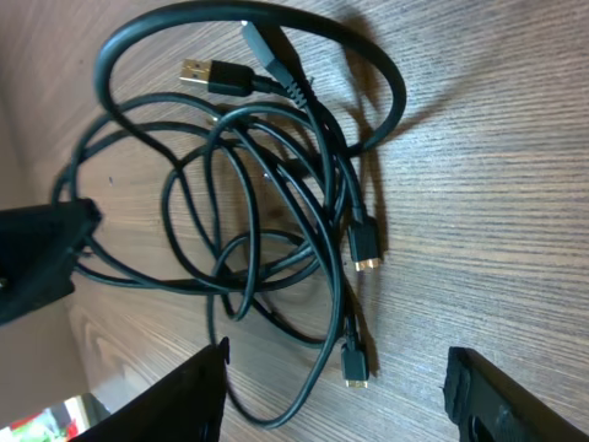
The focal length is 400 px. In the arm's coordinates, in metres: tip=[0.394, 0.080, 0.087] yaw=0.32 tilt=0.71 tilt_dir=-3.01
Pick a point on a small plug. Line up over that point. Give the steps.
Small plug: at (363, 231)
Where the gripper would land: (493, 251)
Error right in the image ≈ -0.062 m
Error up in the image ≈ -0.004 m
Image right, in the arm's axes = (cos(yaw), sin(yaw)) = (cos(0.32), sin(0.32)) = (0.949, 0.315)
Image up, in the arm's axes = (-sin(yaw), cos(yaw)) = (-0.315, 0.949)
Move = error right × image right + error up × image up = -0.062 × (0.949, 0.315) + (-0.004) × (-0.315, 0.949) = (-0.058, -0.023) m
New position = tip + move = (0.394, 0.080) + (-0.058, -0.023) = (0.336, 0.057) m
Distance to move = √((-0.058)² + (-0.023)²) = 0.062 m
Lined up to begin with (within 0.02 m)? 0.062 ≥ 0.02, so no
